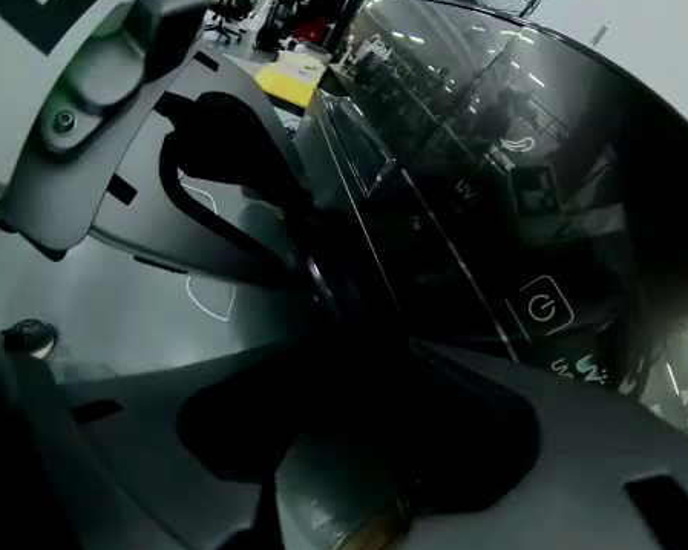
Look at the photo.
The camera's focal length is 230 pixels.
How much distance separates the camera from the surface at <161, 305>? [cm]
68.7
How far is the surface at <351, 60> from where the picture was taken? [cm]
16.1
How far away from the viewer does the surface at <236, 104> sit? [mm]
89
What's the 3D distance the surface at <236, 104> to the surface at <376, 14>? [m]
0.168
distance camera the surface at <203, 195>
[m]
0.939
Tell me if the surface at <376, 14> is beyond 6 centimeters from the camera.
Yes
